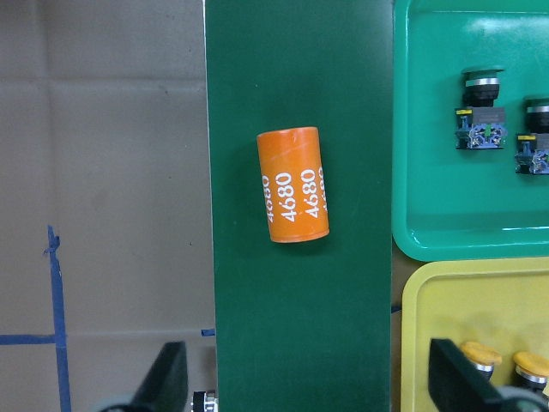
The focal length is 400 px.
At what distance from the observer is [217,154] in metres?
0.311

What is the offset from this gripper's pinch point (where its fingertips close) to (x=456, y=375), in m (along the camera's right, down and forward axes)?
(0.044, -0.007, -0.037)

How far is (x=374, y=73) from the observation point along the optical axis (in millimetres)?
315

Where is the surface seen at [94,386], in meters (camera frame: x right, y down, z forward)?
(-0.187, 0.185, 0.399)

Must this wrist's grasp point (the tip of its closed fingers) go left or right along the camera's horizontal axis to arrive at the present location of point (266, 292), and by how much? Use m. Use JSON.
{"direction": "left", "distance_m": 0.022}

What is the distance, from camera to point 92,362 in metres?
0.397

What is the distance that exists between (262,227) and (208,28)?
15.8cm

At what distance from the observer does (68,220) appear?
0.381 meters

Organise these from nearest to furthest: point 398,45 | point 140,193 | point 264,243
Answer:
point 264,243
point 398,45
point 140,193

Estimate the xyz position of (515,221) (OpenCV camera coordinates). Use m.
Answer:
(0.245, 0.018, 0.412)

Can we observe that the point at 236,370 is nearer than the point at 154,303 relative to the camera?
Yes

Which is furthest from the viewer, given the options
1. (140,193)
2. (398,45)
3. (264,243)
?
(140,193)

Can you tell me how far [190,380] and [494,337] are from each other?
32.5 centimetres

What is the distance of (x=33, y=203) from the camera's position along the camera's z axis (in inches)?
14.87

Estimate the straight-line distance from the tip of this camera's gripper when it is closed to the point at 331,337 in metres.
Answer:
0.187

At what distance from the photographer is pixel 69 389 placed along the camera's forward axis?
0.398 metres

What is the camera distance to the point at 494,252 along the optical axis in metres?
0.385

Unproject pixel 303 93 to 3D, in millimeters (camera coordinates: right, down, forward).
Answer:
(19, -86, 312)

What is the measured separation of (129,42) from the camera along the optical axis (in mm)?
368

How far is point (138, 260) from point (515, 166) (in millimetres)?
394

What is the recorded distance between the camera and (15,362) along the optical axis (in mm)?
391

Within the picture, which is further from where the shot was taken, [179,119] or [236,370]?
[179,119]

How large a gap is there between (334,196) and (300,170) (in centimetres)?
4.8

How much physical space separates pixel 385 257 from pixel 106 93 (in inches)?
11.57

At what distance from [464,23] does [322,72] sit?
0.183m

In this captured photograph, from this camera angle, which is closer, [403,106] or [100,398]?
[403,106]

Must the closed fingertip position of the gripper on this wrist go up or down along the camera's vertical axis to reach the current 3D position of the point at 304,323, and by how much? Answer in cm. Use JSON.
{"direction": "down", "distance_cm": 4.0}
